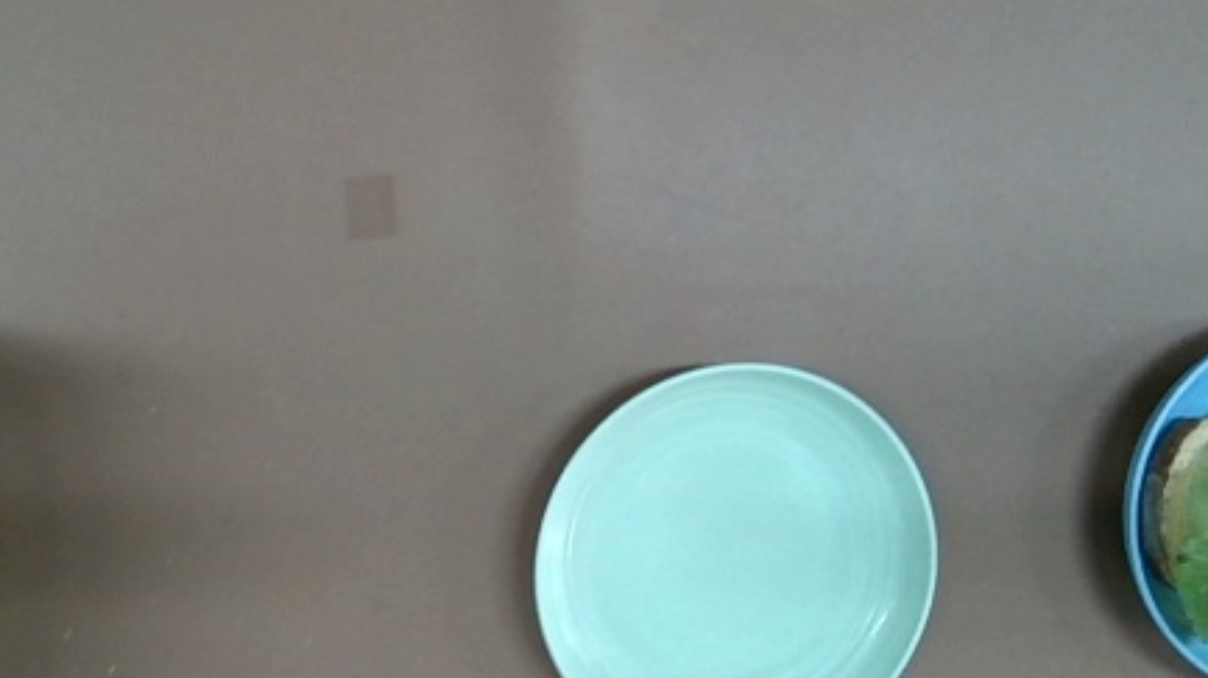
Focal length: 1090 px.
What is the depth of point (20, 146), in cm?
50.3
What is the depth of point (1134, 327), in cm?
55.3
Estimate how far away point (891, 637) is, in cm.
53.4
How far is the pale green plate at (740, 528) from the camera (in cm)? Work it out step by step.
Physical size: about 19.8 cm
Edges: (537, 563), (935, 563)
Size in pixels = 935 - 537 = 398 px
Depth = focal length * physical size / size in pixels = 1090 * 19.8 / 398 = 54.2 cm
